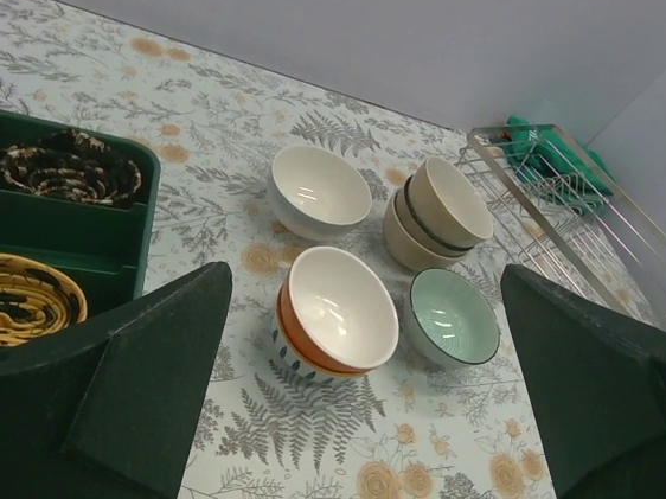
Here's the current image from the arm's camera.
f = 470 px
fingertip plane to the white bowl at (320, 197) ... 288 mm
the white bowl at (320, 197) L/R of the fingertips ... left
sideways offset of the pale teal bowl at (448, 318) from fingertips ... right by 88 mm
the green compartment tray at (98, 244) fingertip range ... 322 mm
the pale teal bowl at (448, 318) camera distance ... 516 mm
